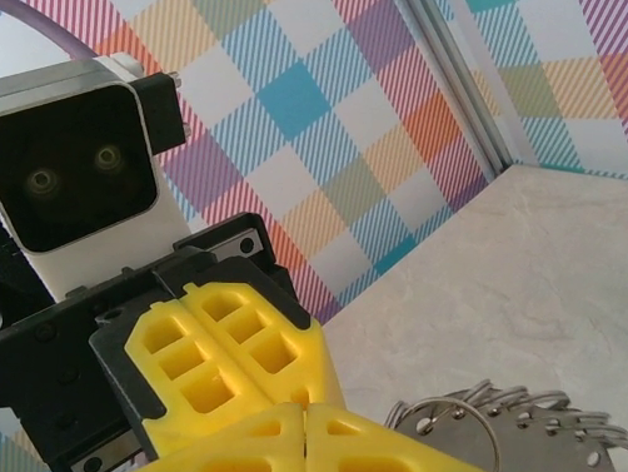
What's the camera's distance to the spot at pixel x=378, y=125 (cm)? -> I'd say 80.2 cm.
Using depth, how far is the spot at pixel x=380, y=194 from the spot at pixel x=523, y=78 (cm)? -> Around 27.1 cm.
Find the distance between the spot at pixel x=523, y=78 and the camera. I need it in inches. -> The depth is 28.0 in.
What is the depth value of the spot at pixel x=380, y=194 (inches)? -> 32.8 in from the camera.
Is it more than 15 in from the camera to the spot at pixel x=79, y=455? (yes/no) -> no
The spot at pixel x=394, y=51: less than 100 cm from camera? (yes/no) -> yes
